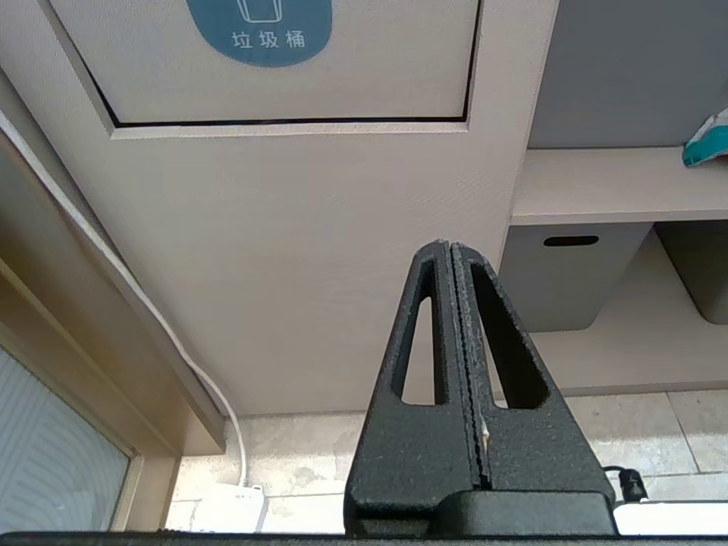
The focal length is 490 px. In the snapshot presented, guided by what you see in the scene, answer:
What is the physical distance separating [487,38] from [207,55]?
7.98 inches

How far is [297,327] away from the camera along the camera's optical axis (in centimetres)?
60.9

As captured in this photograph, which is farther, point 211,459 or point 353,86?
point 211,459

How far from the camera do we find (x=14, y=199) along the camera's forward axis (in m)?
0.376

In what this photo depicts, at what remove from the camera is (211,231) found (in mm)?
473

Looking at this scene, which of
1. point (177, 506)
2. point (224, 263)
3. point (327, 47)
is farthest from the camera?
point (177, 506)

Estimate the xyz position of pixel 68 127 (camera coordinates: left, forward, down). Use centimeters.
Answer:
(21.5, 38.0, -10.7)

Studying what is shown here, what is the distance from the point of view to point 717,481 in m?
0.745

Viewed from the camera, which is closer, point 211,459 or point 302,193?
point 302,193

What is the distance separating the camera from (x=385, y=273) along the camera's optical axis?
54.5cm

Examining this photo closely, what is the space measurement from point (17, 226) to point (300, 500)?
585 millimetres

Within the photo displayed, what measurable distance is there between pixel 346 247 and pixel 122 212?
203mm

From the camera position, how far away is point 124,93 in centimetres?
38.2

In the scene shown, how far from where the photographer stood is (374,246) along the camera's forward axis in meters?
0.511

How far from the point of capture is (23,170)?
14.27 inches

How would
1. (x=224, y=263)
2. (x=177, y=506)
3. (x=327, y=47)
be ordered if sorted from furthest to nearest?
(x=177, y=506), (x=224, y=263), (x=327, y=47)

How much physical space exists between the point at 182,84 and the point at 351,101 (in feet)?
0.415

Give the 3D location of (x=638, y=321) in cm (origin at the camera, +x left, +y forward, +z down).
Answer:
(-53.5, 90.8, 9.5)

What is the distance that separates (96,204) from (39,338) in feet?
0.422

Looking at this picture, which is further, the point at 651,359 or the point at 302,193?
the point at 651,359

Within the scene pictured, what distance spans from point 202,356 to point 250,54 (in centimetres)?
39.6

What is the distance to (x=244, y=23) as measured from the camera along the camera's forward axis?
1.137 feet

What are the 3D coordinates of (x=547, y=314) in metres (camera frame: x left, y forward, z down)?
(-0.328, 0.850, 0.073)
